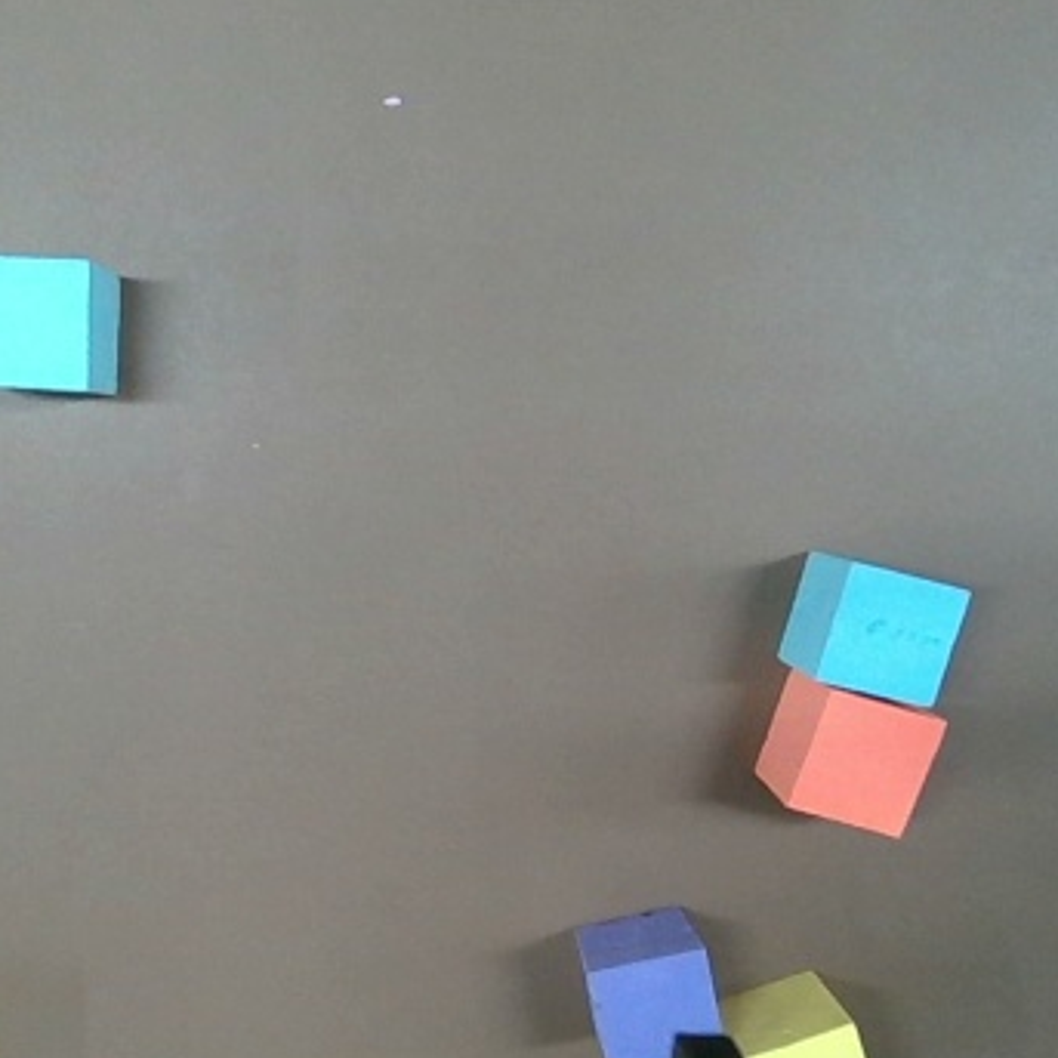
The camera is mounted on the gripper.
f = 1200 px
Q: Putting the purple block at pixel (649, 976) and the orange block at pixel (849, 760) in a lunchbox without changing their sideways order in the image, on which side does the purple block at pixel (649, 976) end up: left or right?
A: Left
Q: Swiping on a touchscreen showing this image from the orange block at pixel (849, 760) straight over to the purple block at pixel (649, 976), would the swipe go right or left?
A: Left
